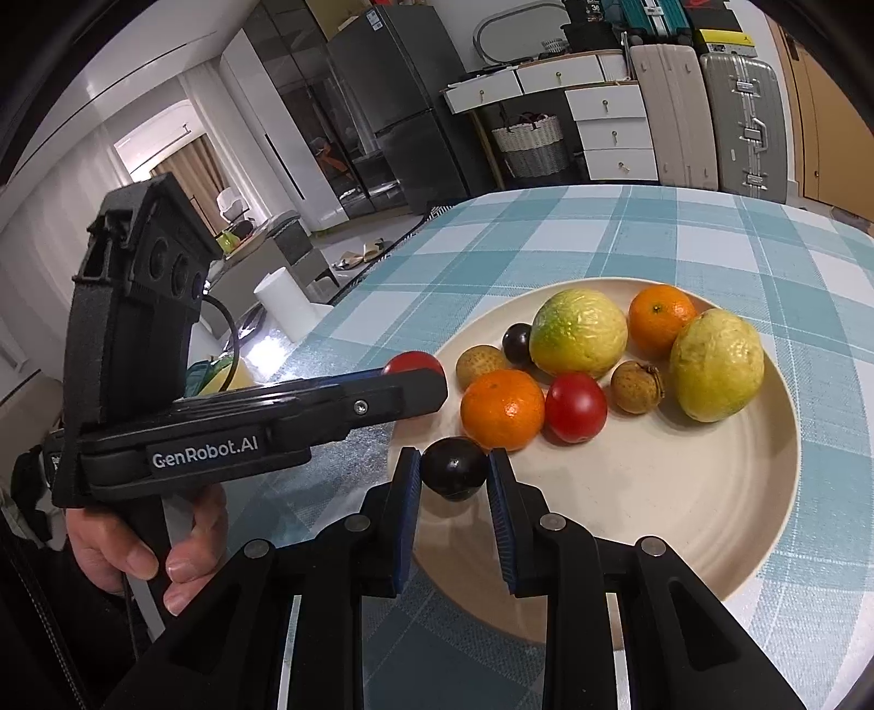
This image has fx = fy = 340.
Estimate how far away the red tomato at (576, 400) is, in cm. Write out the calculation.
Real size ≈ 3.1 cm
Opposite edges: (576, 372), (576, 442)
Size in pixels = 442 - 372 = 70 px
Distance from the camera = focal length · real size / size in pixels = 340 · 3.1 / 70 = 15.1 cm
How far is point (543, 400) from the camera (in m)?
0.148
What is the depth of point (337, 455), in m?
0.210
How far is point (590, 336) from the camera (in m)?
0.142
